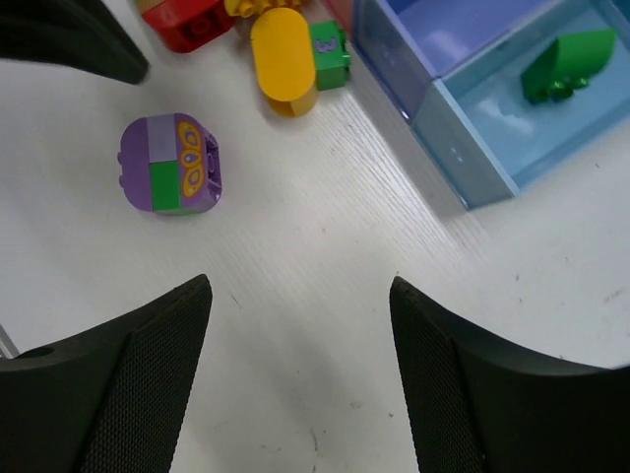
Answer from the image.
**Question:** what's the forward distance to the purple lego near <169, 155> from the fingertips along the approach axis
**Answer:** Something like 122 mm.

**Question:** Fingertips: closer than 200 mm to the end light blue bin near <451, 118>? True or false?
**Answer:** True.

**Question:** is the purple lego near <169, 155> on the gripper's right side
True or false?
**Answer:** False.

